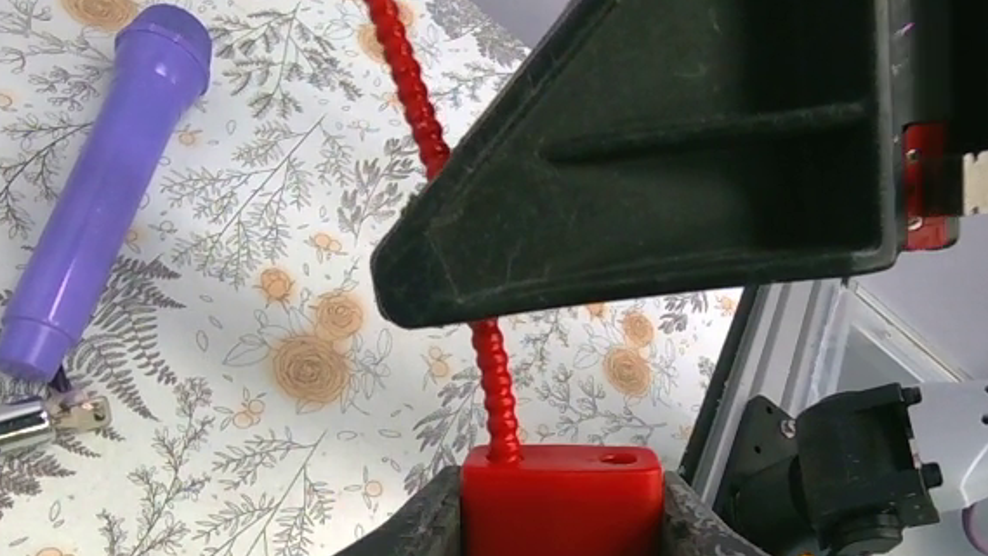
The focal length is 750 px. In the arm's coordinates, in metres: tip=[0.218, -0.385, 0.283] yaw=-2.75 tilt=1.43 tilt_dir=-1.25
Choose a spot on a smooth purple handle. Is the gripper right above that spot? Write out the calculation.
Smooth purple handle: at (160, 52)
Going straight down, the gripper lands at: (560, 485)
Error right in the picture ≈ -0.142 m
Error up in the picture ≈ 0.308 m
Picture right, in the arm's axes = (cos(yaw), sin(yaw)) = (cos(-2.75), sin(-2.75)) = (-0.924, -0.382)
Picture up, in the arm's axes = (-sin(yaw), cos(yaw)) = (0.382, -0.924)
Move = error right * picture right + error up * picture up = -0.142 * (-0.924, -0.382) + 0.308 * (0.382, -0.924) = (0.249, -0.230) m
Goal = tip + move = (0.218, -0.385) + (0.249, -0.230) = (0.467, -0.615) m
Distance to move = sqrt(0.249^2 + (-0.230)^2) = 0.339 m
Lined up (within 0.02 m)? 0.339 >= 0.02, so no
